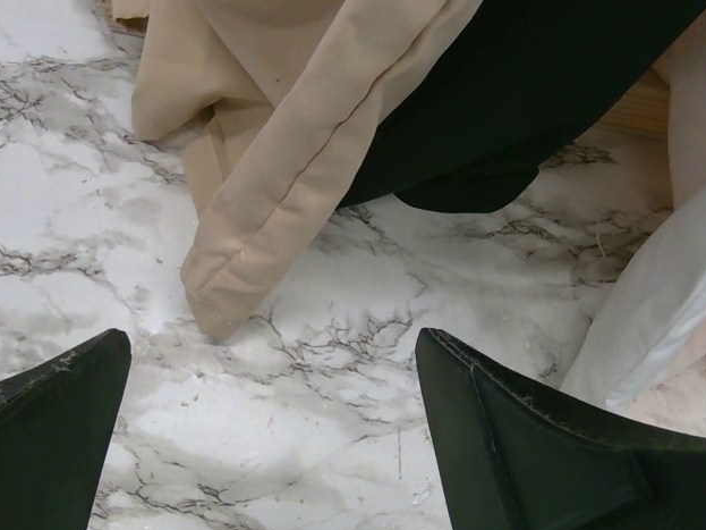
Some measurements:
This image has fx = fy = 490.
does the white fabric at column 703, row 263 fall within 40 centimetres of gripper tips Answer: Yes.
